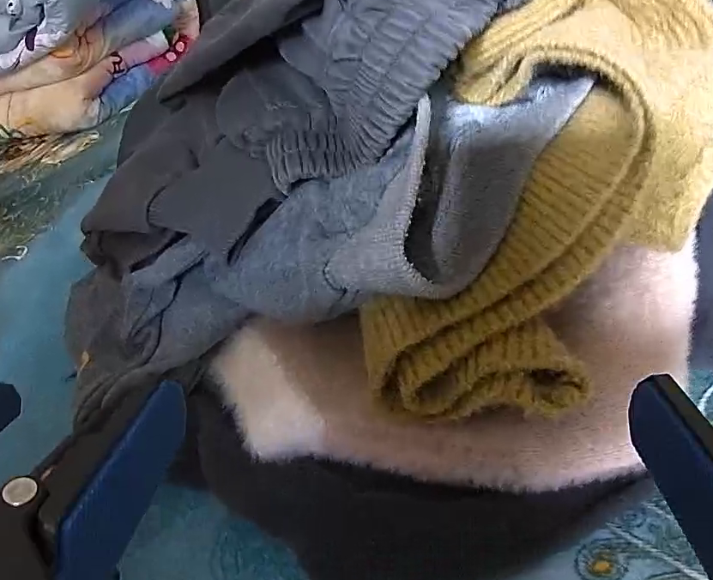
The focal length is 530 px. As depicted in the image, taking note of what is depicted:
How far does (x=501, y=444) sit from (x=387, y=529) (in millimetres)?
58

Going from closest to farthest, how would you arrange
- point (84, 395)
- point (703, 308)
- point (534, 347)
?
point (534, 347) < point (703, 308) < point (84, 395)

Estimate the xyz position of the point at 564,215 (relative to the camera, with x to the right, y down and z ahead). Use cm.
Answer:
(7.6, -2.6, 18.0)

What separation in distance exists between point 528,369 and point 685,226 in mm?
84

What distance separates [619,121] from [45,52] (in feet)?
2.843

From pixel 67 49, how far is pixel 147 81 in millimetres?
224

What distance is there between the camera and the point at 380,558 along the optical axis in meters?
0.191

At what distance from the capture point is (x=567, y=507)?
7.48 inches

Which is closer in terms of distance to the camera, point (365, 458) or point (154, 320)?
point (365, 458)

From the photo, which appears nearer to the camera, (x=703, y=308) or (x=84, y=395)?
(x=703, y=308)

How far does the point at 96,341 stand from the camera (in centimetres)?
28.0

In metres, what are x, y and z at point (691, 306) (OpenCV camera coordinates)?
(0.135, 0.010, 0.184)

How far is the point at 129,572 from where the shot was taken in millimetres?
218

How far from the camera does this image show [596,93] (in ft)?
0.634

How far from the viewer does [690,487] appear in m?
0.075

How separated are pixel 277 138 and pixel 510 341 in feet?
0.469

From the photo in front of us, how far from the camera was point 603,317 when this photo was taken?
17.8 centimetres

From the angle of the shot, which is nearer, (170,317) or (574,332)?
(574,332)

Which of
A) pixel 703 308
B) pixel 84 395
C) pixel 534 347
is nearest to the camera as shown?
pixel 534 347

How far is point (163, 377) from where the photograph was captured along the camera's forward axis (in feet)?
0.833

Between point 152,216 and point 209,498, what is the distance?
0.472 feet

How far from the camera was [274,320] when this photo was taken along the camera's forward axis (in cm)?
25.8

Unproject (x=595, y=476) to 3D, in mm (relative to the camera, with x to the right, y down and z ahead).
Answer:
(85, 71, 171)
